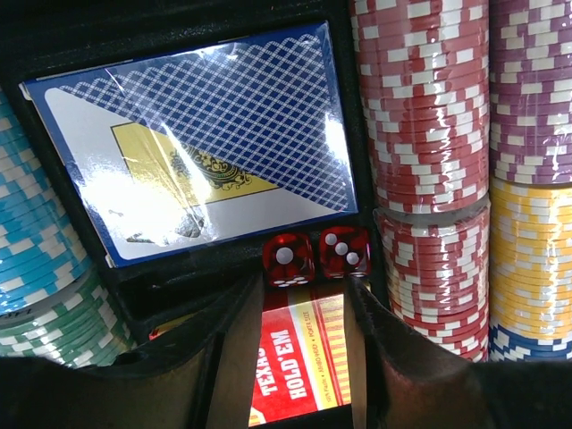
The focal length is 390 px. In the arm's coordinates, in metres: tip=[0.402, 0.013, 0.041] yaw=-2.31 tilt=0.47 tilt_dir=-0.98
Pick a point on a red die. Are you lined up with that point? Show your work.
Red die: pixel (287, 256)
Spot straight below the gripper: (302, 280)
Error right in the image ≈ -0.006 m
Error up in the image ≈ 0.011 m
Image right, in the arm's axes = (cos(yaw), sin(yaw)) = (cos(-2.31), sin(-2.31)) = (-0.674, -0.739)
Image up, in the arm's axes = (-sin(yaw), cos(yaw)) = (0.739, -0.674)
Move = error right × image right + error up × image up = -0.006 × (-0.674, -0.739) + 0.011 × (0.739, -0.674) = (0.012, -0.003) m
Goal = tip + move = (0.402, 0.013) + (0.012, -0.003) = (0.414, 0.010) m
Length of the move = √(0.012² + (-0.003)²) = 0.012 m
Lined up (within 0.02 m)? 0.012 < 0.02, so yes
